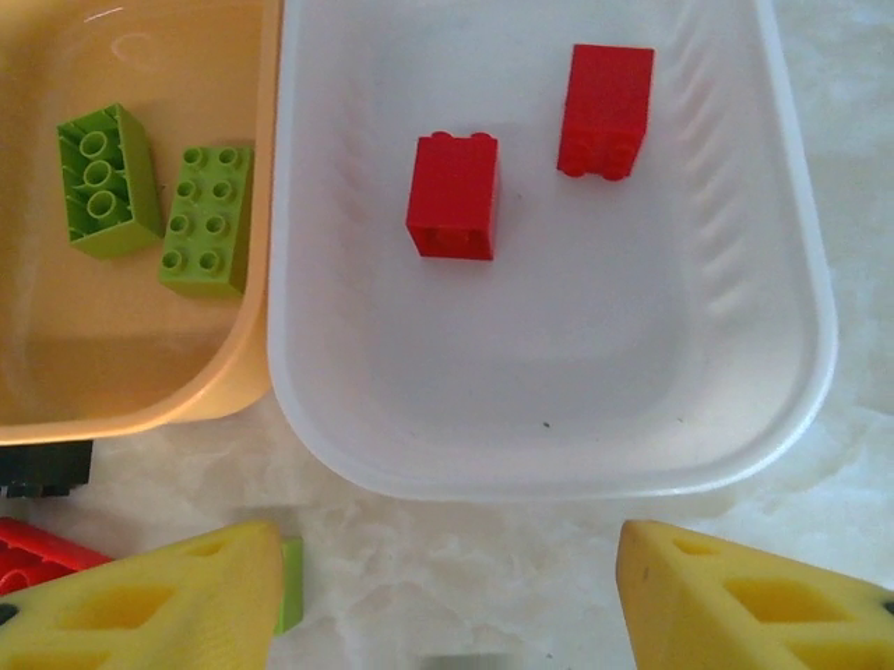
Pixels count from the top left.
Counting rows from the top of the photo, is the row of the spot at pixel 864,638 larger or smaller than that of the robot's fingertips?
Larger
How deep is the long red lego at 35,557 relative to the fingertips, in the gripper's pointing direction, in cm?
8.4
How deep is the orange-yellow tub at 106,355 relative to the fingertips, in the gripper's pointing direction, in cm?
14.8
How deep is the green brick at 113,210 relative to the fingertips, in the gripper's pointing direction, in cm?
16.6
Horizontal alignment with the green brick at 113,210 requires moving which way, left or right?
left
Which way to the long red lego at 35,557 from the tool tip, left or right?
left
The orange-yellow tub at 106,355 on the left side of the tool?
Yes
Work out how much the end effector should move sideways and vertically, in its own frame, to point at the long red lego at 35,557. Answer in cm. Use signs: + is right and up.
(-15.8, -9.3)
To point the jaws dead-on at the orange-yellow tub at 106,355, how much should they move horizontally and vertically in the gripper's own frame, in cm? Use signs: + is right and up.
(-15.2, -3.9)
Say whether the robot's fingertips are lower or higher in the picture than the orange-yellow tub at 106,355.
Lower
